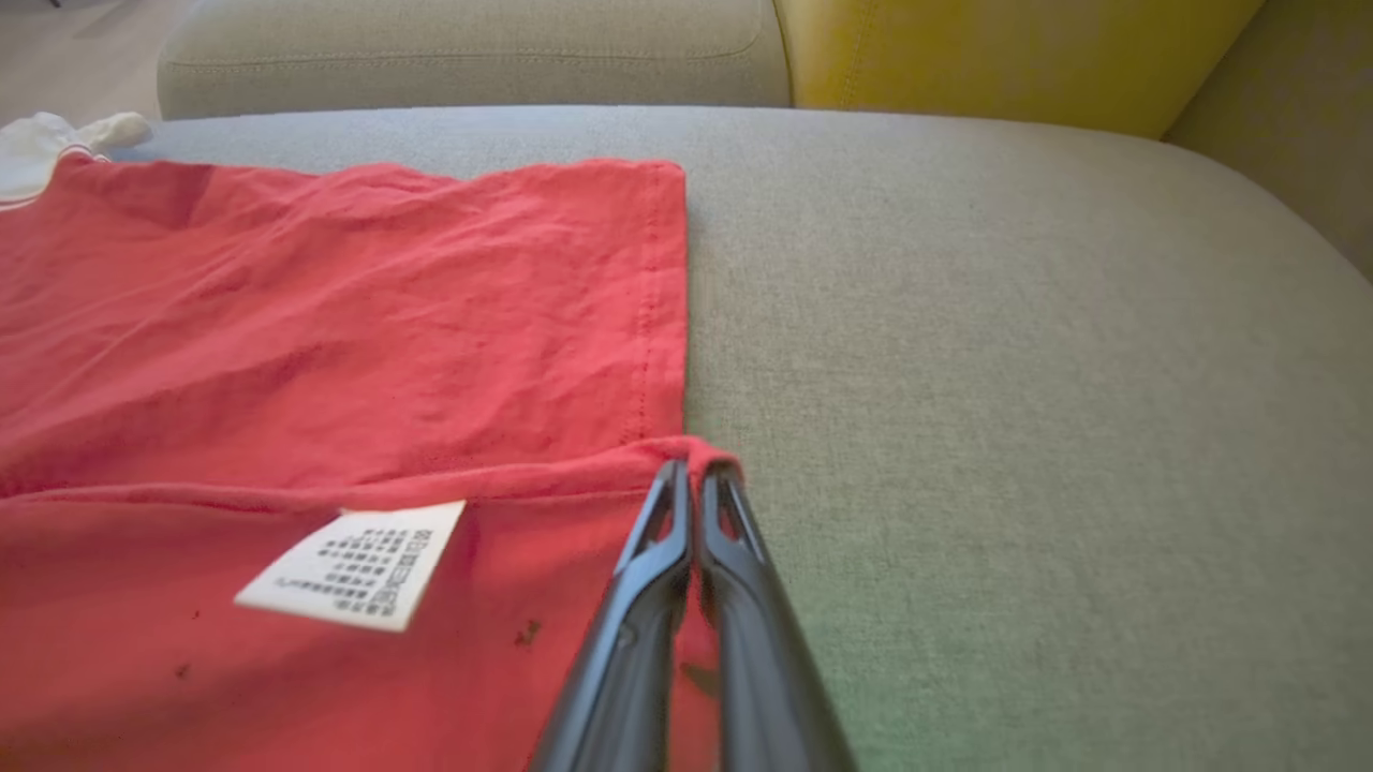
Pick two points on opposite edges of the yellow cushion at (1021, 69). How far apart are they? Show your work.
Actual size ≈ 31.7 cm
Edge pixels: (791, 69), (1210, 69)
Size in pixels = 1210 − 791 = 419 px
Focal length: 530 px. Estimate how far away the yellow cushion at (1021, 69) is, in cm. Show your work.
Distance from the camera = focal length × actual size ÷ size in pixels = 530 × 31.7 ÷ 419 = 40.1 cm
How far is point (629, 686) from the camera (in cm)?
6.1
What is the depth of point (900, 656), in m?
0.138
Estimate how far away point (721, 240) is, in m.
0.218
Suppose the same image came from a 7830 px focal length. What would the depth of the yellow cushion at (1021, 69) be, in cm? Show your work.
Distance from the camera = focal length × actual size ÷ size in pixels = 7830 × 31.7 ÷ 419 = 592.4 cm
